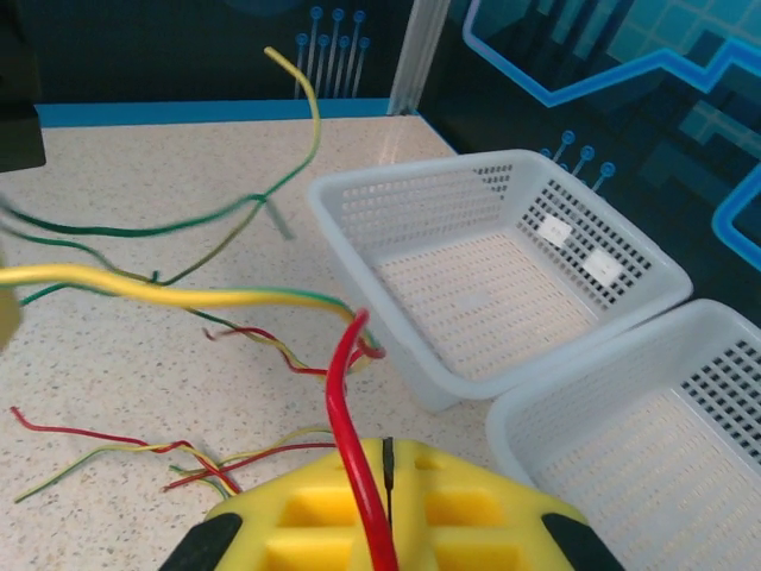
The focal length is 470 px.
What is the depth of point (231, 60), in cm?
68.7
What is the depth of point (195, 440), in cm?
35.6
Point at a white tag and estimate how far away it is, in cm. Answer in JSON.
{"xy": [601, 264], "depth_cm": 55.1}
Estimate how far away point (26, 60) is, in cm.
11.9
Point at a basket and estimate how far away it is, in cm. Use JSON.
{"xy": [492, 268], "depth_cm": 57.8}
